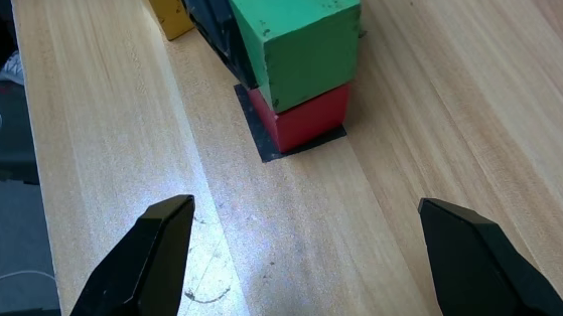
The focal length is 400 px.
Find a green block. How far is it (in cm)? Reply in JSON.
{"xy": [295, 10], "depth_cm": 14.5}
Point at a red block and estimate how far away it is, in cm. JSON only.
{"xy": [291, 128], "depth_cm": 19.7}
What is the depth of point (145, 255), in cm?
8.9
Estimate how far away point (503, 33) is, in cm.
23.2
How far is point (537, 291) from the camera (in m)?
0.081
